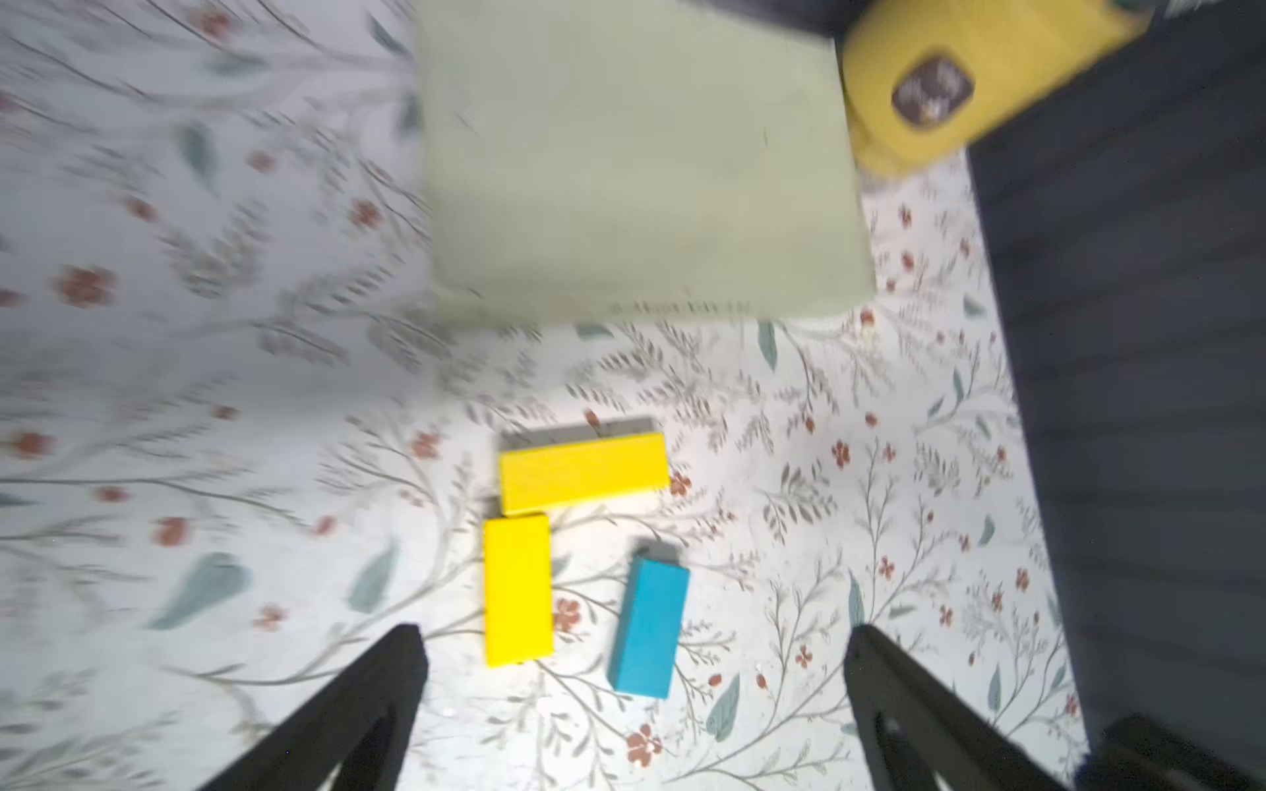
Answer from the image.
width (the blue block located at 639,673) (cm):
3
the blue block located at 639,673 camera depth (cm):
22
